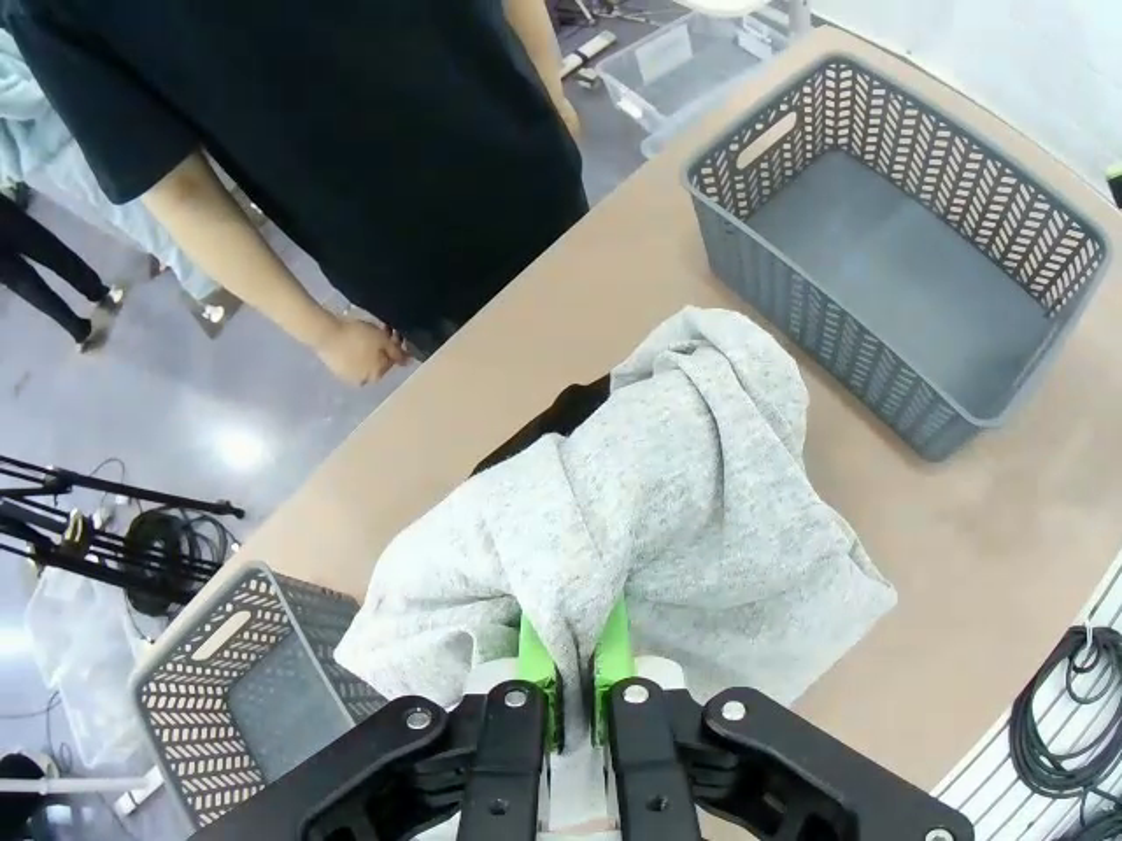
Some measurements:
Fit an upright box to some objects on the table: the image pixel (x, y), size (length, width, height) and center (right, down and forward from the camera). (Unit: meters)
- gray plastic basket: [900, 249]; [0.342, 0.236, 0.124]; [0.269, -0.152, 0.461] m

